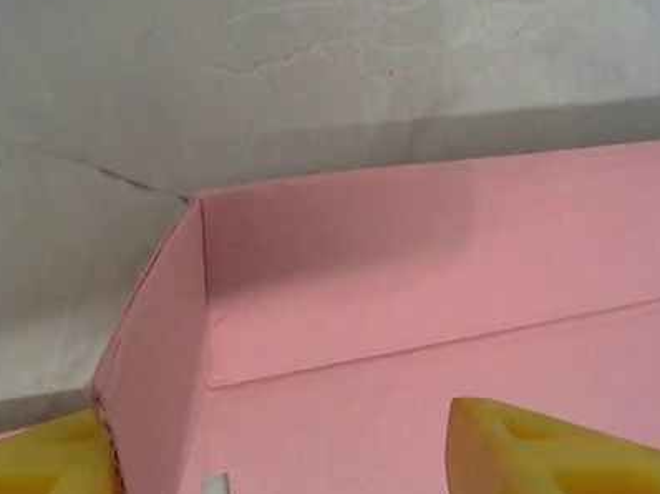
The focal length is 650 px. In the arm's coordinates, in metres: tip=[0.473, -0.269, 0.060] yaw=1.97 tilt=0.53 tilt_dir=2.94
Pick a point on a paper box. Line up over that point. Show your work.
Paper box: pixel (611, 289)
Going straight down, the gripper lands at: (249, 371)
Error right in the picture ~ 0.082 m
Error up in the picture ~ 0.011 m
Picture right, in the arm's axes = (cos(yaw), sin(yaw)) = (cos(1.97), sin(1.97)) = (-0.389, 0.921)
Picture up, in the arm's axes = (-sin(yaw), cos(yaw)) = (-0.921, -0.389)
Move = error right * picture right + error up * picture up = 0.082 * (-0.389, 0.921) + 0.011 * (-0.921, -0.389) = (-0.042, 0.071) m
New position = tip + move = (0.473, -0.269) + (-0.042, 0.071) = (0.431, -0.198) m
Distance to move = sqrt((-0.042)**2 + 0.071**2) = 0.082 m
Already lined up (within 0.02 m)? 0.082 >= 0.02, so no
